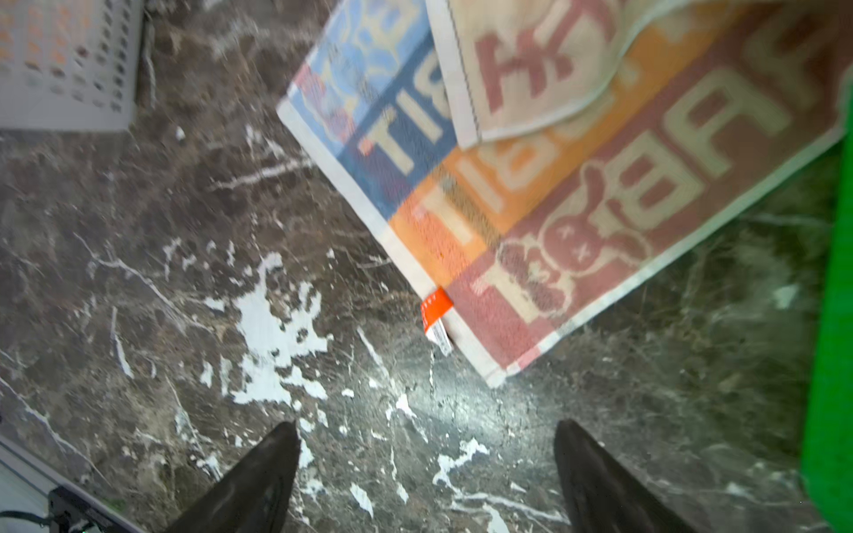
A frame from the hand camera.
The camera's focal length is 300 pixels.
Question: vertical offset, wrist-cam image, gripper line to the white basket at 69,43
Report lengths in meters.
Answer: up: 0.128

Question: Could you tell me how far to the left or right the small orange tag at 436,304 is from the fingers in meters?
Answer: right: 0.011

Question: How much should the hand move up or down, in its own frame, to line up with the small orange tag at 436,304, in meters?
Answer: down: 0.024

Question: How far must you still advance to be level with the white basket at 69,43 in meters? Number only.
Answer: 0.214

